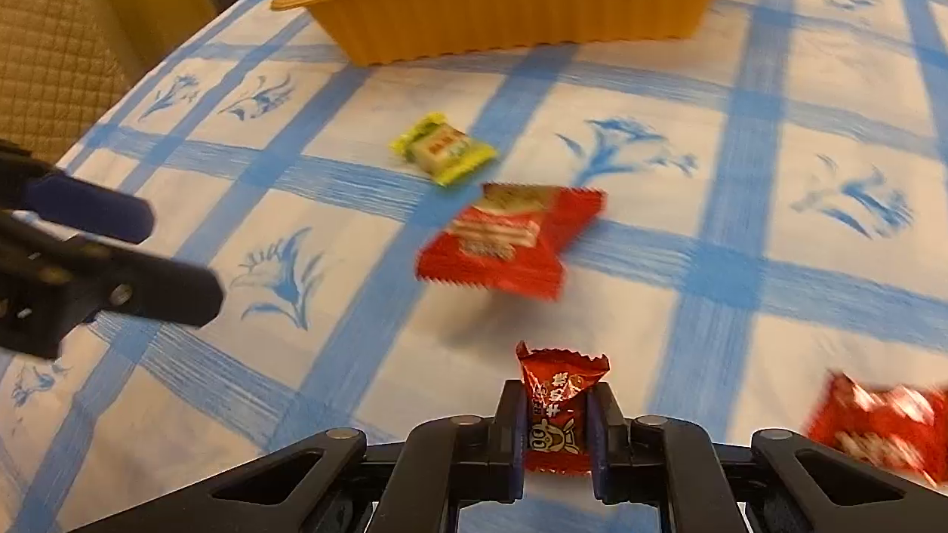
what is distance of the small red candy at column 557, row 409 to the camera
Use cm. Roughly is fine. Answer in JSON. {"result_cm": 13}
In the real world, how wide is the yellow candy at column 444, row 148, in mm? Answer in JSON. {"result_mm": 26}
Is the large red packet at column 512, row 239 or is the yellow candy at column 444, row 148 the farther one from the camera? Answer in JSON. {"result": "yellow candy"}
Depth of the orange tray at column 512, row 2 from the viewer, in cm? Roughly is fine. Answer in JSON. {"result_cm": 29}
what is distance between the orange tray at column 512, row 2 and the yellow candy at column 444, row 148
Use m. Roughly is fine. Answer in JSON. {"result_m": 0.10}
